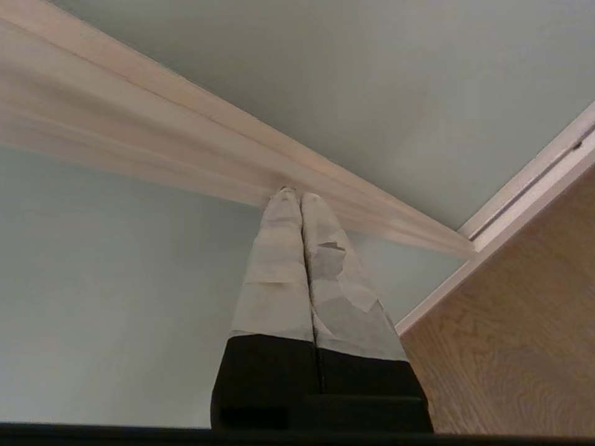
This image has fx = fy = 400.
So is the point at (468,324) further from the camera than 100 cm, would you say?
No
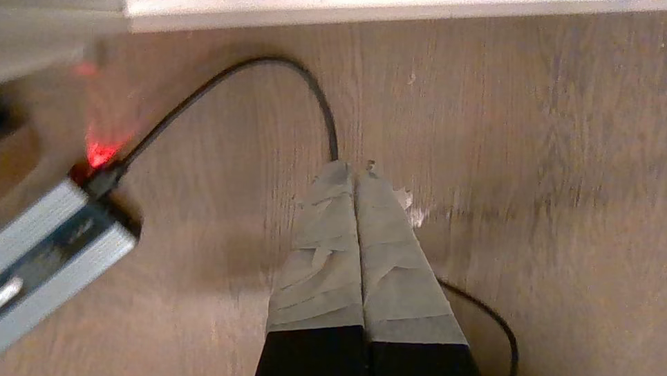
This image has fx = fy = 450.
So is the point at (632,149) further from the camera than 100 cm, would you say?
No
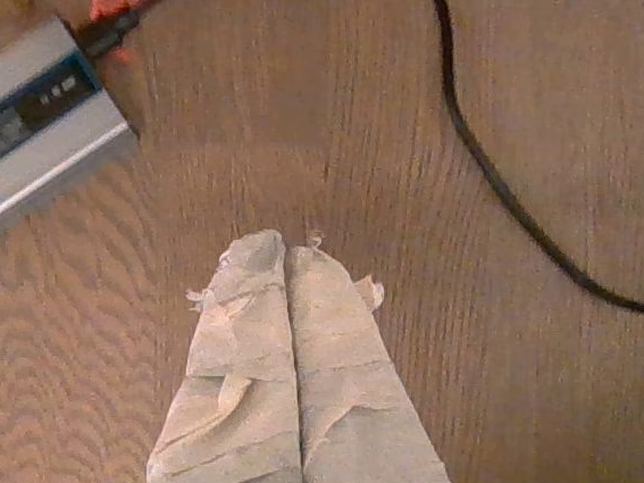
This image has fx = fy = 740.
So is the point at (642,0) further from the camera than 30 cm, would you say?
Yes
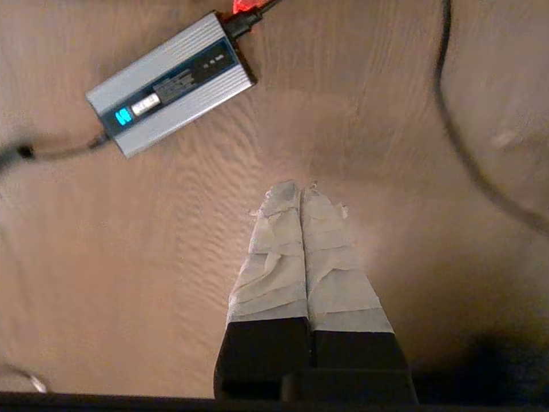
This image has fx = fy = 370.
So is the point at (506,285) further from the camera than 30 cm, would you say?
Yes
